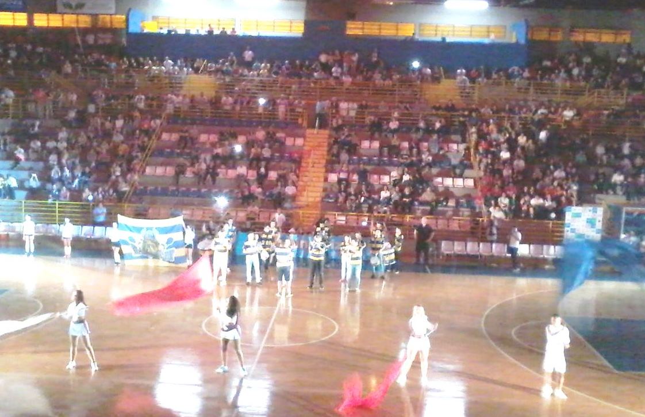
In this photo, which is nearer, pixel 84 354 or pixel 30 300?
pixel 84 354

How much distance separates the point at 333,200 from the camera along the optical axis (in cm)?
3053

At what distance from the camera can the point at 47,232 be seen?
2864 centimetres

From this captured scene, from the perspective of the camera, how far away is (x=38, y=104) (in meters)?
36.1

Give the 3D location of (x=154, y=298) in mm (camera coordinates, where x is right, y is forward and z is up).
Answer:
(-3929, 16625, -2109)

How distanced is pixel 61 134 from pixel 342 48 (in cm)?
1602

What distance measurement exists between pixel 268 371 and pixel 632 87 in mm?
29891

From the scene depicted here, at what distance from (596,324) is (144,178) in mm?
20940

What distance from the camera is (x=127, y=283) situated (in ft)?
70.6

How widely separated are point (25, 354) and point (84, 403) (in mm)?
3267

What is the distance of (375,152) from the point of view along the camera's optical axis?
33.4 metres

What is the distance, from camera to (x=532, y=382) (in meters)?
14.1

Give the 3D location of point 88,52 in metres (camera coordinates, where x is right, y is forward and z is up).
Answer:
(-13.40, 40.78, 8.93)

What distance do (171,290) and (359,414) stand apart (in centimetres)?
658

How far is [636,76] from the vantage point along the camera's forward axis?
37094 millimetres

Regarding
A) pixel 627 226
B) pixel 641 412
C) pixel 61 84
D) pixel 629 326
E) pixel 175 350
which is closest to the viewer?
pixel 641 412

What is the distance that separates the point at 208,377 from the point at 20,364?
3.81 meters

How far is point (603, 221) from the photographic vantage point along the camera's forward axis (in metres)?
25.5

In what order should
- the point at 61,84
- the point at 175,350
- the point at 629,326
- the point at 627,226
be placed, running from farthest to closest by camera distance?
the point at 61,84, the point at 627,226, the point at 629,326, the point at 175,350

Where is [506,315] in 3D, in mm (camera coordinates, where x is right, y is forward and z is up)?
(4990, 19328, -2905)

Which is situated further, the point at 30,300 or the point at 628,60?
the point at 628,60

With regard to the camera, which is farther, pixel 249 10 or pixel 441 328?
pixel 249 10

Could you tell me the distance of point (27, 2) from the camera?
42.0 m
